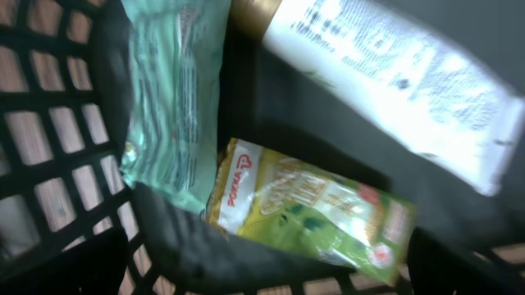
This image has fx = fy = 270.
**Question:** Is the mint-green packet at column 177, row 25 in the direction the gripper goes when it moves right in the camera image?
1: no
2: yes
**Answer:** 1

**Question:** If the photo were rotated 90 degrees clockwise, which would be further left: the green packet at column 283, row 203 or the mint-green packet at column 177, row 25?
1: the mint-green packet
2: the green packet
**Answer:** 2

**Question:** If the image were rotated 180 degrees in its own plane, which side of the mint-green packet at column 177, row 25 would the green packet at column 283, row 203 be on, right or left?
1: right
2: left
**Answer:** 2

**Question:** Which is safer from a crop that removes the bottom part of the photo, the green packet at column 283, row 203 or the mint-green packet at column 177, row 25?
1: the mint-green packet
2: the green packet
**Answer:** 1

